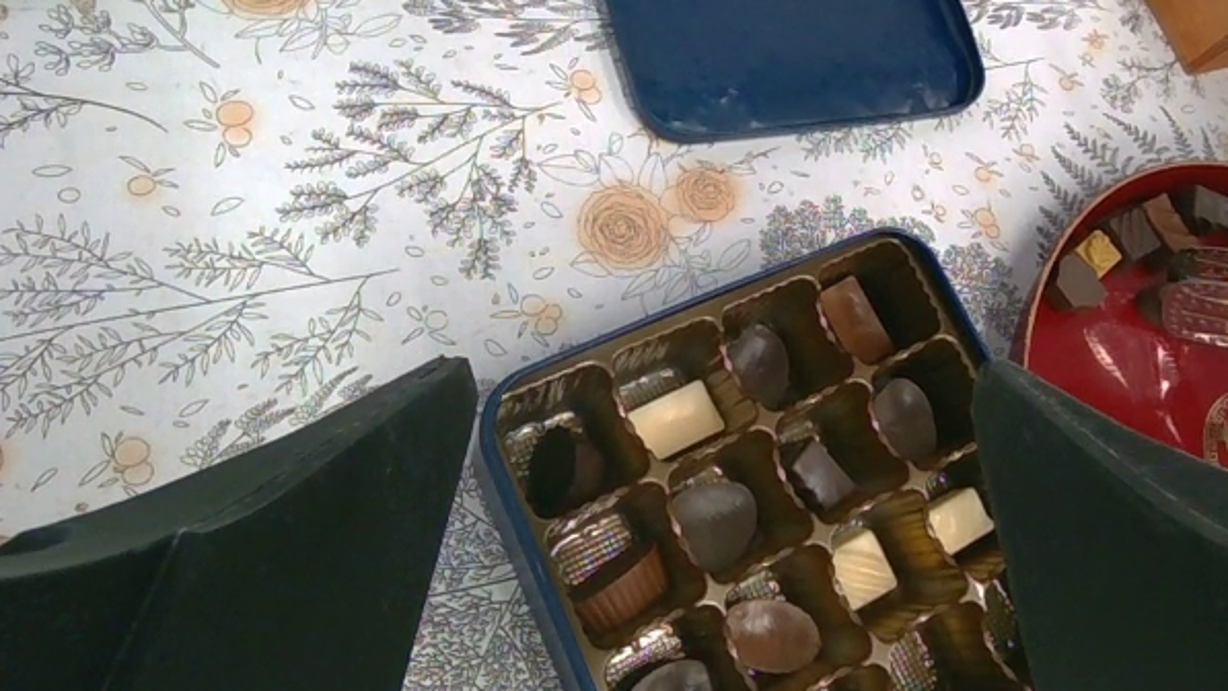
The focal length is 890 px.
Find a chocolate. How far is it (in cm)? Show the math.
Pixel: (772, 628)
Edge pixels: (773, 601), (773, 673)
Size in pixels = 673 − 601 = 72 px
Physical size ≈ 2.4 cm
Depth = focal length × physical size / size in pixels = 890 × 2.4 / 72 = 29.7 cm
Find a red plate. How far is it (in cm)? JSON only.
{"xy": [1177, 387], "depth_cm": 42.6}
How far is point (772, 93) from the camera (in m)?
0.418
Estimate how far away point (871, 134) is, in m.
0.429
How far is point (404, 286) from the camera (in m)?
0.336
